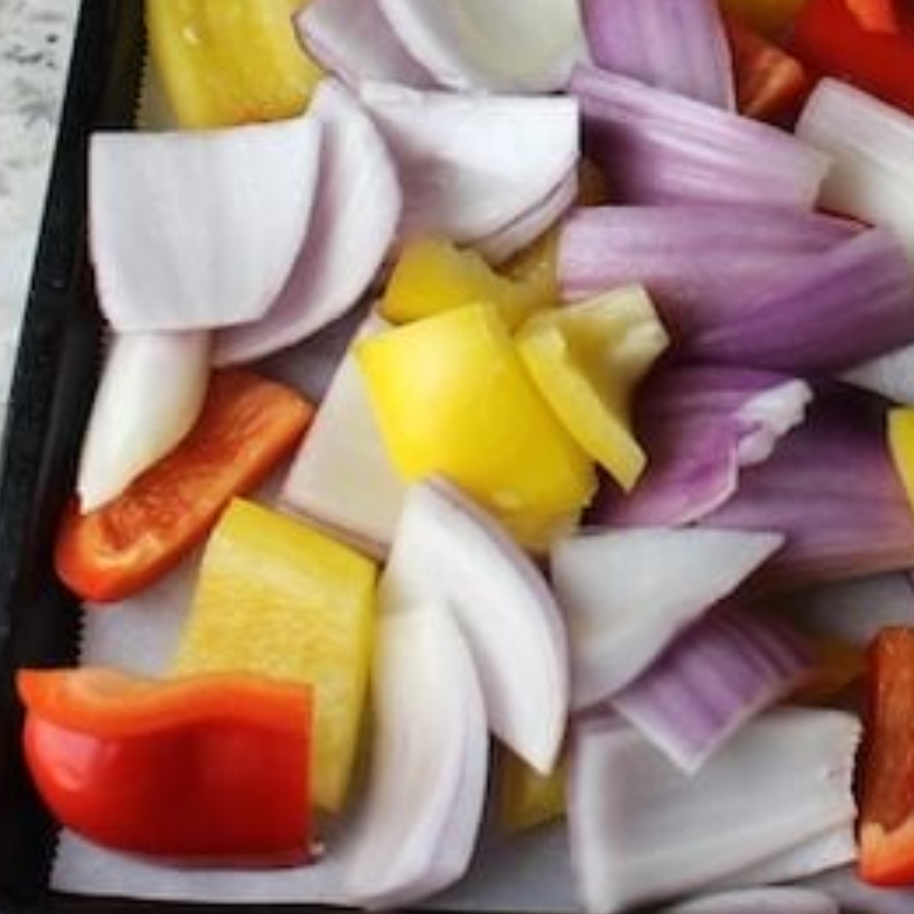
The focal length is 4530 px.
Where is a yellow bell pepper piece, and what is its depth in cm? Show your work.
Pixel: (288, 625)
Endpoints: (232, 502), (348, 796)
Size in pixels = √((348 − 232)² + (796 − 502)²) = 316 px
Actual size ≈ 4.6 cm
Distance = focal length × actual size / size in pixels = 4530 × 4.6 / 316 = 65.9 cm
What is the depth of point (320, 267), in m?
0.69
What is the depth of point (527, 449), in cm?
65.9
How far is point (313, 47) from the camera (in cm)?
70.9
